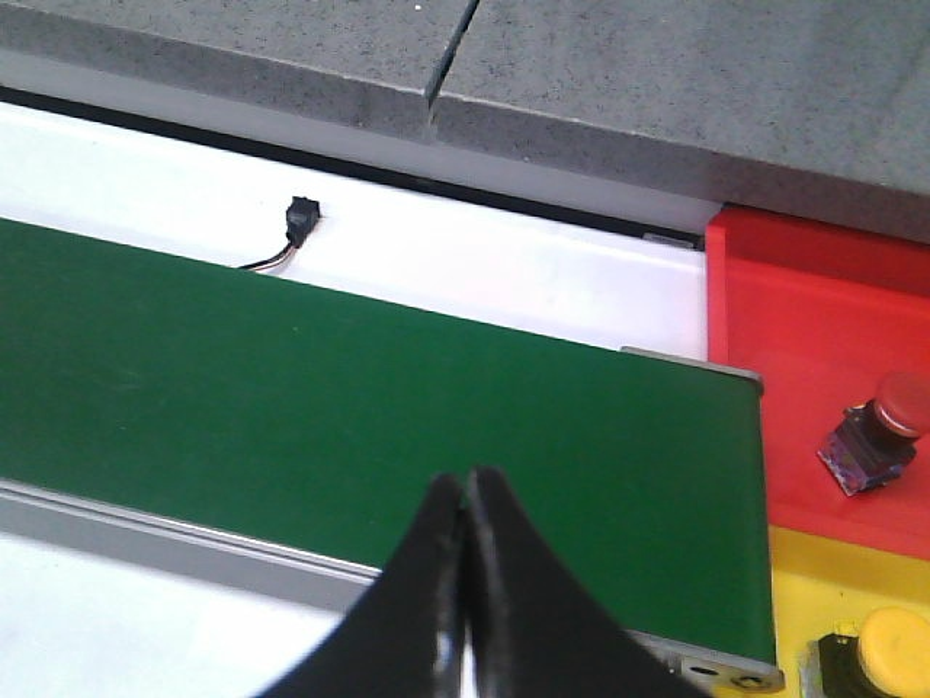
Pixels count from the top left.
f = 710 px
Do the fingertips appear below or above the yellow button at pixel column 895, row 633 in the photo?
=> above
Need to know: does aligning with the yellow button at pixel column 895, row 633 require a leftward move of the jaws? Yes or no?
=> no
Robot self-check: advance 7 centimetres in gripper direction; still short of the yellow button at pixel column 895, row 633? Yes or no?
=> yes
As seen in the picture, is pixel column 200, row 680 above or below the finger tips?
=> below
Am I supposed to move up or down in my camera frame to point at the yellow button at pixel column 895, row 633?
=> down
